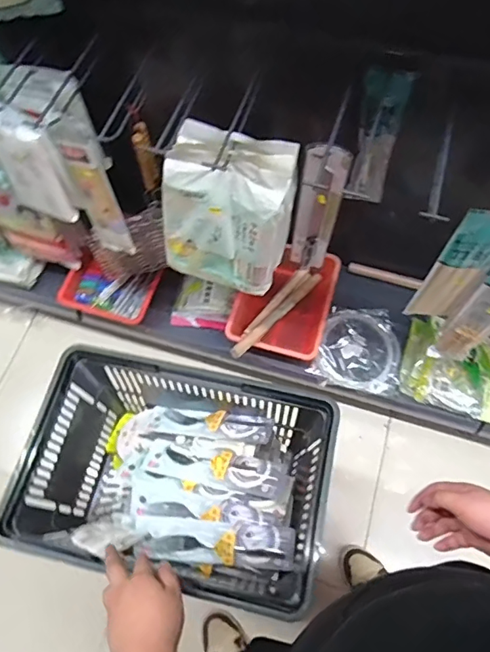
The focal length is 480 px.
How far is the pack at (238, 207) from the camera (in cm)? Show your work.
Opposite edges: (240, 134), (208, 281)
True span ~ 29.4 cm
Span in the image = sqrt((240 - 208)**2 + (281 - 134)**2) = 150 px
Depth = focal length * true span / span in the image = 480 * 29.4 / 150 = 94.1 cm
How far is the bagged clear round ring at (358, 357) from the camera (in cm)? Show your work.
Opposite edges: (305, 370), (399, 369)
True span ~ 27.5 cm
Span in the image = sqrt((399 - 305)**2 + (370 - 369)**2) = 94 px
Depth = focal length * true span / span in the image = 480 * 27.5 / 94 = 140.4 cm
